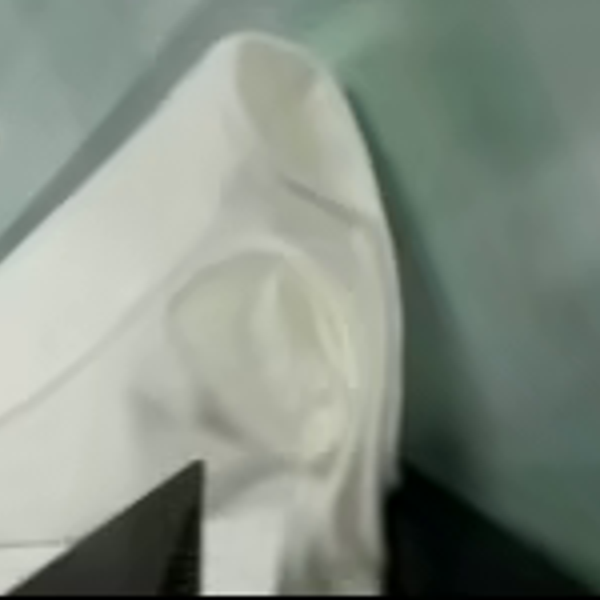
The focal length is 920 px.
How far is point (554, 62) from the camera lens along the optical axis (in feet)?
0.40

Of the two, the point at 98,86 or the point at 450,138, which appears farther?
the point at 98,86

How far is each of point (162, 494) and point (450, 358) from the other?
2.36 inches

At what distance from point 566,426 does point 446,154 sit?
0.05 metres

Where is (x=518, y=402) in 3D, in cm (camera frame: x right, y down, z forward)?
(3.5, 1.7, 14.9)

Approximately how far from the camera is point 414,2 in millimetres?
134

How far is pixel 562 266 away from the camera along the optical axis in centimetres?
13.4

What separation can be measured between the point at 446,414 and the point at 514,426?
12mm

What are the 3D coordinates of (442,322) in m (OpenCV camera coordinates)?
(0.024, 0.004, 0.153)

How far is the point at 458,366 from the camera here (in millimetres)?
154

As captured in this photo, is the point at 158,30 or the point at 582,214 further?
the point at 158,30

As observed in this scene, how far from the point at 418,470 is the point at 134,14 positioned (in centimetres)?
10.6

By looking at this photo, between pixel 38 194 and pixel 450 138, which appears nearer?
pixel 450 138

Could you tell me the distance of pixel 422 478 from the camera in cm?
17.2

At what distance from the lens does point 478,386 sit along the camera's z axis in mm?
153

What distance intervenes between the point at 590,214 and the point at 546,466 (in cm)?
4.5

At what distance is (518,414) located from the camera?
0.15 metres

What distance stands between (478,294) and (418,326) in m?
0.01

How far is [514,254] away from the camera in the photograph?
0.14 metres

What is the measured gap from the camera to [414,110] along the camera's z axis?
0.14 m

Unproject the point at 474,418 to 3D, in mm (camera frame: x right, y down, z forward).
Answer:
(29, 20, 155)
